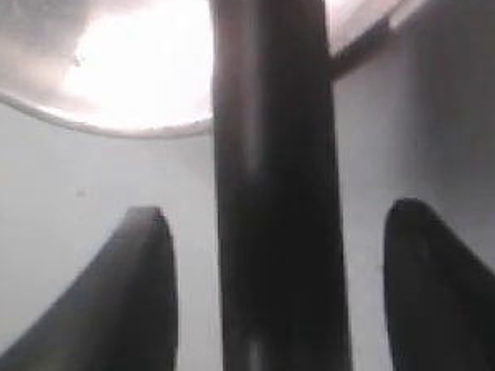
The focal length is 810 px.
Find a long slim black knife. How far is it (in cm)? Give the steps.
Pixel: (276, 150)
Opposite edges: (213, 118), (333, 109)
Apparent size = √((333 - 213)² + (118 - 109)²) = 120 px
Physical size ≈ 1.7 cm
Distance = focal length · physical size / apparent size = 810 · 1.7 / 120 = 11.5 cm
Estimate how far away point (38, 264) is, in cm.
22.9
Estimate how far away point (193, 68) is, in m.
0.155
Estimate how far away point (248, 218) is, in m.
0.109
